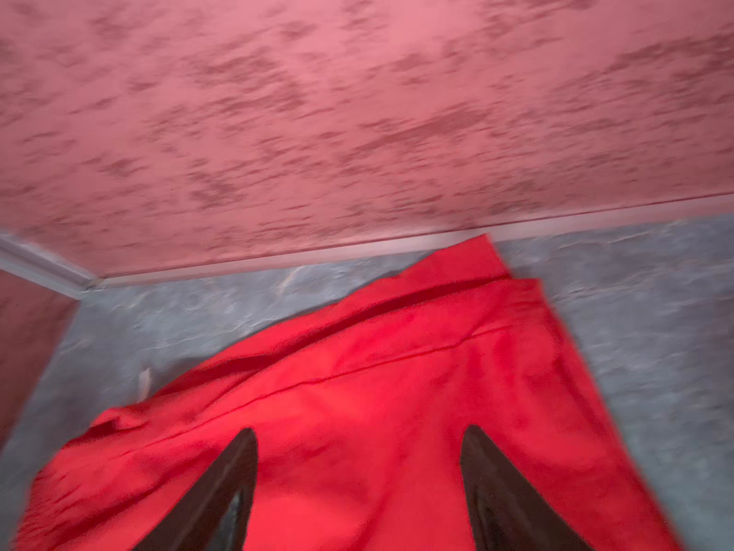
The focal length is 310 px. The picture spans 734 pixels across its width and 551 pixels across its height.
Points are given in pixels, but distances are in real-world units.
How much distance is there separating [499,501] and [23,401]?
0.752 metres

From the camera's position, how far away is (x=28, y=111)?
0.854 ft

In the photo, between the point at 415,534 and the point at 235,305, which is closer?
the point at 415,534

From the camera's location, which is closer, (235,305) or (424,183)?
(424,183)

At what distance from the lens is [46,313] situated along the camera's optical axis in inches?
20.89

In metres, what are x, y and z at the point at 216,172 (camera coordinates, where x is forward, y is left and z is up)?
(0.307, 0.154, 0.098)

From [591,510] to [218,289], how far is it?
1.423ft

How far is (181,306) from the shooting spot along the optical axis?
43.4cm

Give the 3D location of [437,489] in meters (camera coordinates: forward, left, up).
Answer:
(0.239, -0.053, -0.152)

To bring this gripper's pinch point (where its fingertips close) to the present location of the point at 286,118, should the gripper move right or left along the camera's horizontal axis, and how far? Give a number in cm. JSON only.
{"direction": "left", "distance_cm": 6.1}

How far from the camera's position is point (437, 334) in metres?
0.288

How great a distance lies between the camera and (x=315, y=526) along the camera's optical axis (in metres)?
0.255

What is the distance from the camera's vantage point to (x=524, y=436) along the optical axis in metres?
0.236

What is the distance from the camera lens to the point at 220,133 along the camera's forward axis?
0.264 m

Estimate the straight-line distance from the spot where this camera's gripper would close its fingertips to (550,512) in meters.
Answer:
0.051

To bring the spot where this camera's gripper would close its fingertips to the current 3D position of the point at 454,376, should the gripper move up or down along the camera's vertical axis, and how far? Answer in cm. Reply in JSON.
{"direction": "down", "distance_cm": 3.3}

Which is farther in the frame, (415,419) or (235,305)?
(235,305)

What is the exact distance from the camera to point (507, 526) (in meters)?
0.064

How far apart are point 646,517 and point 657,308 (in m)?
0.138

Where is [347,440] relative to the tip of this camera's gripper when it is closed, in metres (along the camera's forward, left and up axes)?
(0.184, 0.014, -0.089)

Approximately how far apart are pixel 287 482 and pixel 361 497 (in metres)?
0.069

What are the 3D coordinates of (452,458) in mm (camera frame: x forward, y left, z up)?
(247, -66, -134)

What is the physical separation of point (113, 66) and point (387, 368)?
315mm

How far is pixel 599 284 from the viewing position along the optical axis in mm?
271

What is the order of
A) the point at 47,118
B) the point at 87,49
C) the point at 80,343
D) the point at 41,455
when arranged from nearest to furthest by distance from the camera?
the point at 87,49
the point at 47,118
the point at 41,455
the point at 80,343

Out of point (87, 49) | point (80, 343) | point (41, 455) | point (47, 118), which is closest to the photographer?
point (87, 49)

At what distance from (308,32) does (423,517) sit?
324 mm
